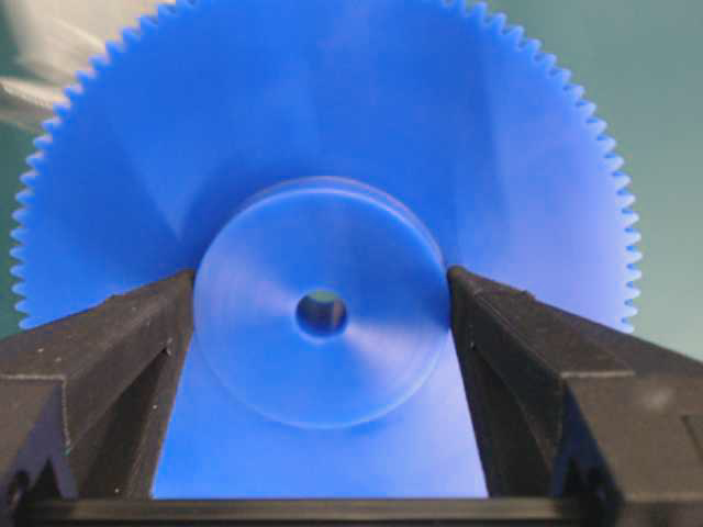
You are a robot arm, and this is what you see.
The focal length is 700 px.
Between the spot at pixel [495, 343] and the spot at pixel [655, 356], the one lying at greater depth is the spot at pixel [495, 343].
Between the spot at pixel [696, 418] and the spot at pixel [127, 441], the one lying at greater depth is the spot at pixel [127, 441].
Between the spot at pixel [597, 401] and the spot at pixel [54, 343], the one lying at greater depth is the spot at pixel [54, 343].
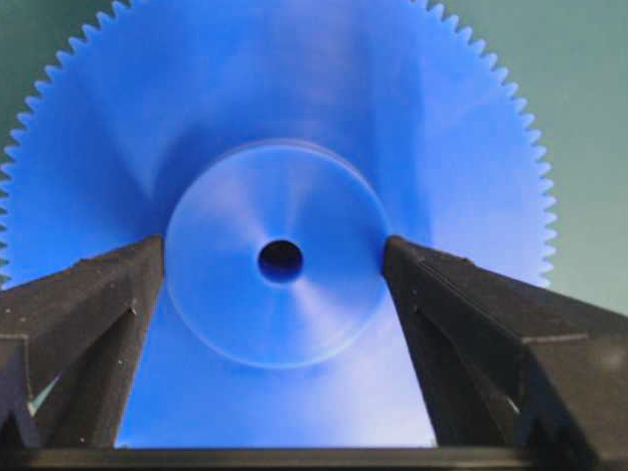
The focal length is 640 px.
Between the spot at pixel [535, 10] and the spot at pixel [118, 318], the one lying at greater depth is the spot at pixel [535, 10].
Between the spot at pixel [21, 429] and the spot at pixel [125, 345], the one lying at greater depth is the spot at pixel [125, 345].
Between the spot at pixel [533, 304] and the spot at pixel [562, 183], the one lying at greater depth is the spot at pixel [562, 183].
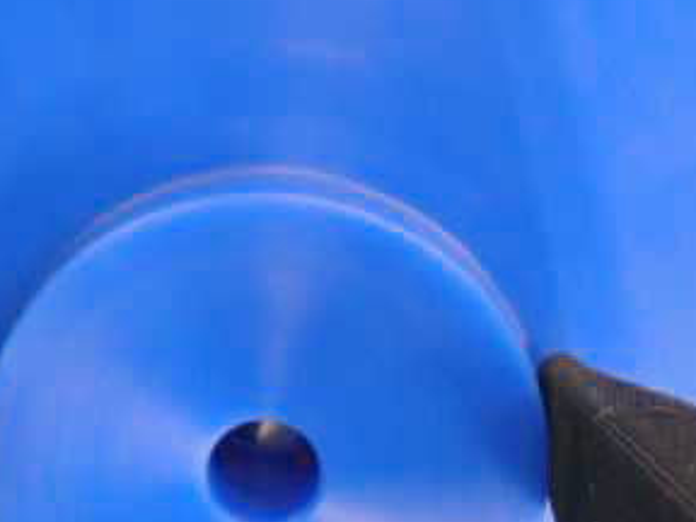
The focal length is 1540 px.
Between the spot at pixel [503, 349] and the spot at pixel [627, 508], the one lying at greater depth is the spot at pixel [503, 349].
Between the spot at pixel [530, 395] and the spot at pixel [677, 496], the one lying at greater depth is the spot at pixel [530, 395].
